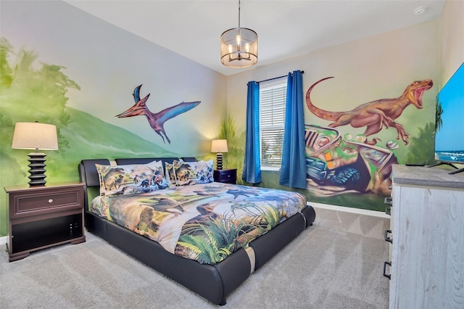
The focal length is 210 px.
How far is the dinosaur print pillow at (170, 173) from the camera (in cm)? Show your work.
Edge pixels: (168, 162), (171, 184)
True size ≈ 37.2 cm
Size in the image = √((171 − 168)² + (184 − 162)²) = 22 px
Depth = focal length × true size / size in the image = 210 × 37.2 / 22 = 355.1 cm
